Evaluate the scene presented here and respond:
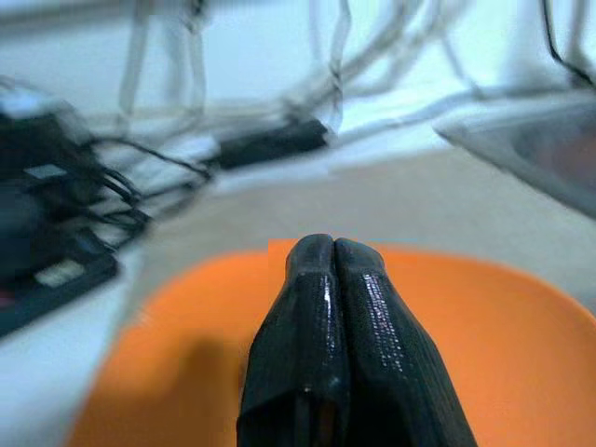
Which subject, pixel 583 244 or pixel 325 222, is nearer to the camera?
pixel 583 244

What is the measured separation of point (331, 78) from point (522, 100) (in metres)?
0.266

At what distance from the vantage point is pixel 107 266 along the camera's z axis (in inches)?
11.23

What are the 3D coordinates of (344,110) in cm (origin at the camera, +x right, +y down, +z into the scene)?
(5.6, -15.3, 50.2)

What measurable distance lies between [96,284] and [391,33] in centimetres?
43.6

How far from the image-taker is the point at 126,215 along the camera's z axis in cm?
35.2

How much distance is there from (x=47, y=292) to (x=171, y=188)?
0.550 ft

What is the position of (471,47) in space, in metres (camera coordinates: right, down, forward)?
(0.228, -0.240, 0.501)

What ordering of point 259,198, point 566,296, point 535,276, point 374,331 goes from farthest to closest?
point 259,198
point 535,276
point 566,296
point 374,331

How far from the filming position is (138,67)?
1.453 feet

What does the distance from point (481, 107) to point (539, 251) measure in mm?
337

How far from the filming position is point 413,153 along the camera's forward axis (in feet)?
1.367

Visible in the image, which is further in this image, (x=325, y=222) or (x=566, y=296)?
(x=325, y=222)

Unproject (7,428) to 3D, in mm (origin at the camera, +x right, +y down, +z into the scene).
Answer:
(-150, 104, 192)

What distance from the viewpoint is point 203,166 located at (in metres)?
0.448

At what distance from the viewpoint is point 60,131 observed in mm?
387

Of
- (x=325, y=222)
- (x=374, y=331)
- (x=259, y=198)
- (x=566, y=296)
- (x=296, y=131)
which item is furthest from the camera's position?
(x=296, y=131)

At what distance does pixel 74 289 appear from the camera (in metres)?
0.270

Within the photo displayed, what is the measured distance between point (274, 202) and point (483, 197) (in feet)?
0.602

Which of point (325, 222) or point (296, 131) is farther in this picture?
point (296, 131)

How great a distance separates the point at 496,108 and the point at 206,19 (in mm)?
385

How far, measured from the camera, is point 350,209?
325 mm

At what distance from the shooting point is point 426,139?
446 millimetres
